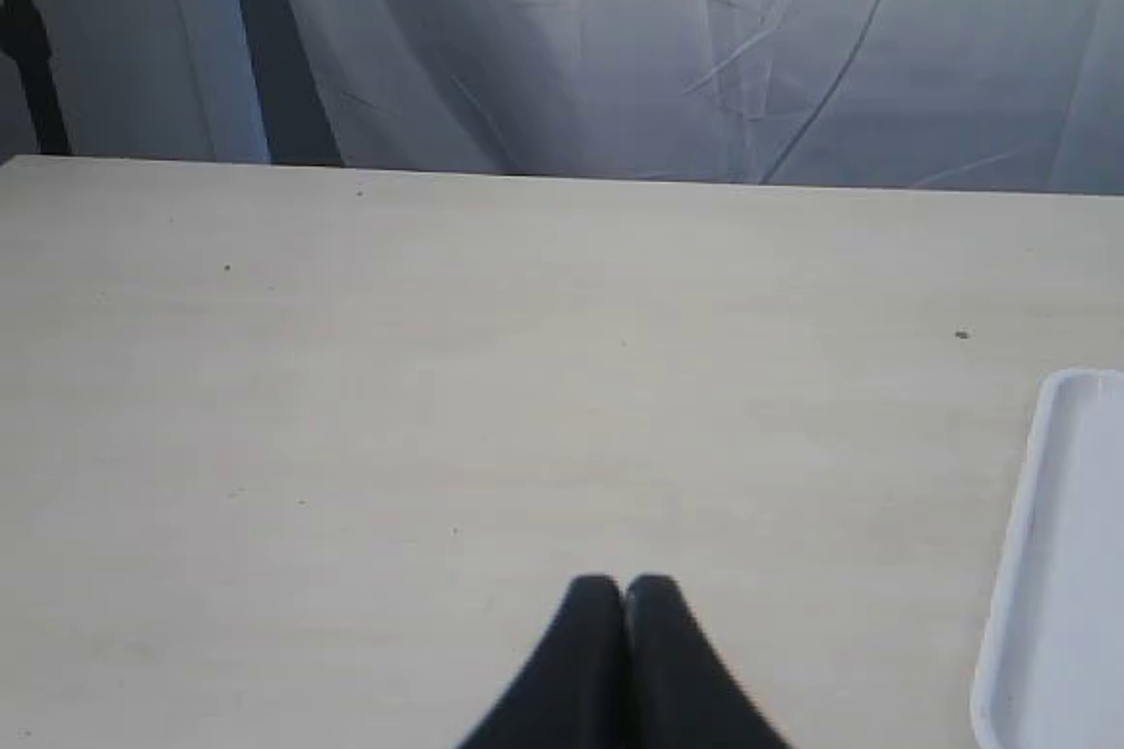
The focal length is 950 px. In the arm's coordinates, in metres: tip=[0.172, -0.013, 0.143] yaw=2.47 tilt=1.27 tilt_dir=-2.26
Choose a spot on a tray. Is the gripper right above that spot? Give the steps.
Tray: at (1084, 628)
Where the gripper would land: below the picture
Error right in the picture ≈ 0.173 m
Error up in the picture ≈ 0.141 m
Picture right, in the arm's axes = (cos(yaw), sin(yaw)) = (cos(2.47), sin(2.47)) = (-0.783, 0.622)
Picture up, in the arm's axes = (-sin(yaw), cos(yaw)) = (-0.622, -0.783)
Move = error right · picture right + error up · picture up = 0.173 · (-0.783, 0.622) + 0.141 · (-0.622, -0.783) = (-0.223, -0.003) m
Goal = tip + move = (0.172, -0.013) + (-0.223, -0.003) = (-0.051, -0.016) m
Distance to move = √((-0.223)² + (-0.003)²) = 0.223 m
Lined up (within 0.02 m)? 0.223 ≥ 0.02, so no
